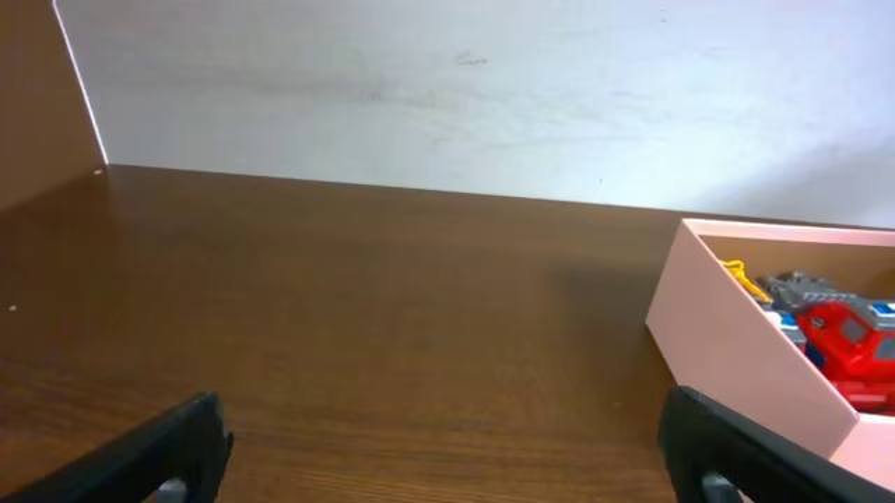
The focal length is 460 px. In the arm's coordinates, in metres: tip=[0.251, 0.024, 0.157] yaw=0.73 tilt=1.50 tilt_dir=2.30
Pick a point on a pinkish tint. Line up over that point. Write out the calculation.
Pinkish tint: pixel (740, 351)
Spot straight below the gripper: below the image
Gap right in the image ≈ 0.177 m
Gap up in the image ≈ 0.134 m
Image right, in the arm's axes = (cos(yaw), sin(yaw)) = (cos(0.73), sin(0.73)) = (0.745, 0.667)
Image up, in the arm's axes = (-sin(yaw), cos(yaw)) = (-0.667, 0.745)
Move = gap right × image right + gap up × image up = 0.177 × (0.745, 0.667) + 0.134 × (-0.667, 0.745) = (0.042, 0.218) m
New position = tip + move = (0.251, 0.024) + (0.042, 0.218) = (0.293, 0.242) m
Distance to move = √(0.042² + 0.218²) = 0.222 m
Lined up before the move (within 0.02 m)? 0.222 ≥ 0.02, so no
